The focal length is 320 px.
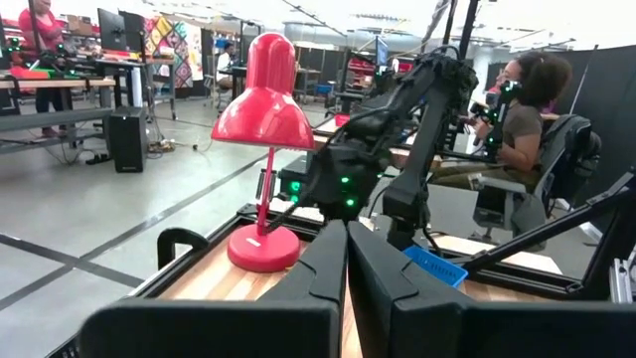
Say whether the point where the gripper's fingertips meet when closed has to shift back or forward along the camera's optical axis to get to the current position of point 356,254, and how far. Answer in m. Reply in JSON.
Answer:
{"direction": "back", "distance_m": 0.027}

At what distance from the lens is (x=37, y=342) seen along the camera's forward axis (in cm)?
136.3

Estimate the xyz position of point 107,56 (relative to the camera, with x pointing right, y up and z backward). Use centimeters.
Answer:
(-246.2, 145.3, -369.3)

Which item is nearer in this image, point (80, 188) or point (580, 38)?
point (80, 188)

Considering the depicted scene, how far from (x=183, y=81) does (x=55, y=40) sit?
1788 millimetres

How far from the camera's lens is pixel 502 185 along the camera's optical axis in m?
1.577

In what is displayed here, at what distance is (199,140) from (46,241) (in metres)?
2.876

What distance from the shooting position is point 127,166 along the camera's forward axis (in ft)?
10.897

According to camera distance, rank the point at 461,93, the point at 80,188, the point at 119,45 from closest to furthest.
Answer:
1. the point at 461,93
2. the point at 80,188
3. the point at 119,45

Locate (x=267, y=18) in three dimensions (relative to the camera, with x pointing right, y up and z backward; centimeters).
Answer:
(-82.2, 256.5, -503.8)

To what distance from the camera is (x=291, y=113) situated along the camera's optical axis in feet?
1.189

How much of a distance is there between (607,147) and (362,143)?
11.699ft

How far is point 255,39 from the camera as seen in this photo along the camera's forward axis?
0.369 meters

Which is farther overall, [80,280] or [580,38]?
[580,38]

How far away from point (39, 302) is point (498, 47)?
535.9 centimetres

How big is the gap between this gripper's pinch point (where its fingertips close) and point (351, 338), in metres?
0.428

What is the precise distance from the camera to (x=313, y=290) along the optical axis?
0.200 feet

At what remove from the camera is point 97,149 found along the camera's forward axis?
12.005 feet

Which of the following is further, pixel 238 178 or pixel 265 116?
pixel 238 178

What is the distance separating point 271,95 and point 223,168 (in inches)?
139.68

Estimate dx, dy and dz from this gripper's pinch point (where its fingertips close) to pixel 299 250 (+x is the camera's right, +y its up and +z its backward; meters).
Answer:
(-0.053, -0.125, -0.568)

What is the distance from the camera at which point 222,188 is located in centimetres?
318.0

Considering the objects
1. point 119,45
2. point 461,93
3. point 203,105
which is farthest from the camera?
point 203,105

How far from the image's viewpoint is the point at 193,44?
16.772ft

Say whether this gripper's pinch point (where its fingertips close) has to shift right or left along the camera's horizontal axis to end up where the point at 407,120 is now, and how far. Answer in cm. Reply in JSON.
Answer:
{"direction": "right", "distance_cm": 12.7}

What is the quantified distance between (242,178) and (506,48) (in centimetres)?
394.5

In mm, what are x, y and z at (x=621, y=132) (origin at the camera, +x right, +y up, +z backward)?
(2667, 430, -2815)
